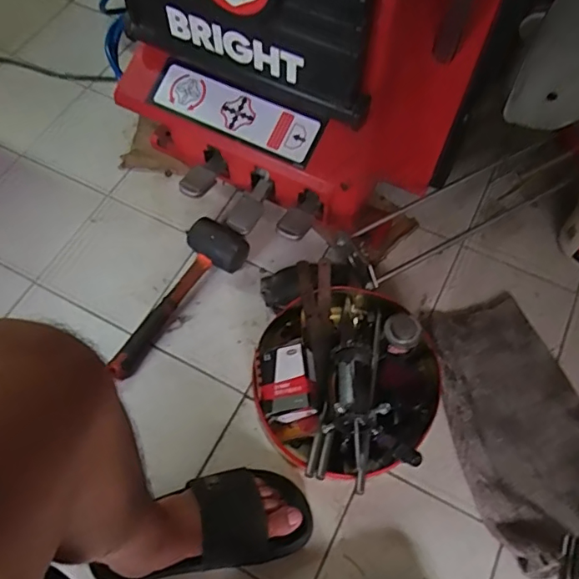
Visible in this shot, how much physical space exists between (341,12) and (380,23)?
0.042m

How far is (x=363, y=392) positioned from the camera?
71.0cm

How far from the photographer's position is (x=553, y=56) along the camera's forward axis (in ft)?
2.281

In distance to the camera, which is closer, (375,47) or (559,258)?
(375,47)

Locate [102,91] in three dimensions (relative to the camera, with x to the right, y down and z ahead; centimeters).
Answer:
(-37.8, -40.0, 104.8)

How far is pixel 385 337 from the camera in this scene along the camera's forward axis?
76.0cm

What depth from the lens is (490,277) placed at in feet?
2.829

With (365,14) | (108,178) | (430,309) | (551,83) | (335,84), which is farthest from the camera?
(108,178)

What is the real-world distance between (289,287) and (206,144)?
0.276 m

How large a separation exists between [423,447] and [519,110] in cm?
50.5

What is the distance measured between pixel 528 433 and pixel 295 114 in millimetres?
545

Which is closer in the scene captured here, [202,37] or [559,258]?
[202,37]

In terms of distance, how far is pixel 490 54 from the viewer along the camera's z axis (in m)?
0.645

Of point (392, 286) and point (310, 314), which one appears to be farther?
point (392, 286)

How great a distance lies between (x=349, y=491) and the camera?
2.320 ft

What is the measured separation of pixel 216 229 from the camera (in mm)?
845

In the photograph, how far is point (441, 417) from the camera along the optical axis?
0.742 m

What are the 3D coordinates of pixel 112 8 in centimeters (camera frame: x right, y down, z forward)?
(-35.6, -56.3, 104.3)

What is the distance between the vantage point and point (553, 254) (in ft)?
2.887

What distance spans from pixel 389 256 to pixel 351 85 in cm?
34.4

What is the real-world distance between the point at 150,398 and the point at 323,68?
0.510 metres

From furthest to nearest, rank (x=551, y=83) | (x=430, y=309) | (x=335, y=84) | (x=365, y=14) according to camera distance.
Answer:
(x=430, y=309), (x=551, y=83), (x=335, y=84), (x=365, y=14)

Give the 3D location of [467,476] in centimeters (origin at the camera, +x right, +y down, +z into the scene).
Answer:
(24.3, 25.5, 70.9)
